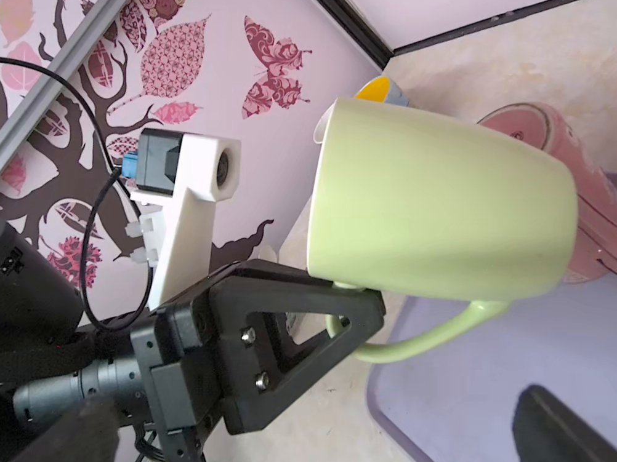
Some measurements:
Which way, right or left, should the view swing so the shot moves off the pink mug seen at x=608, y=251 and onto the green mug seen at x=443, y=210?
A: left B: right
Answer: A
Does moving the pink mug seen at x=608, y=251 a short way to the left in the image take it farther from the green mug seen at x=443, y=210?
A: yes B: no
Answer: B
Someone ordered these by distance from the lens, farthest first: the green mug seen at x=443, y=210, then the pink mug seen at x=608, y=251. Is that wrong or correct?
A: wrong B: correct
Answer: A
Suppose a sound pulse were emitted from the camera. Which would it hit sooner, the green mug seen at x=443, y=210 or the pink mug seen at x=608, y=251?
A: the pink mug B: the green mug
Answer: B
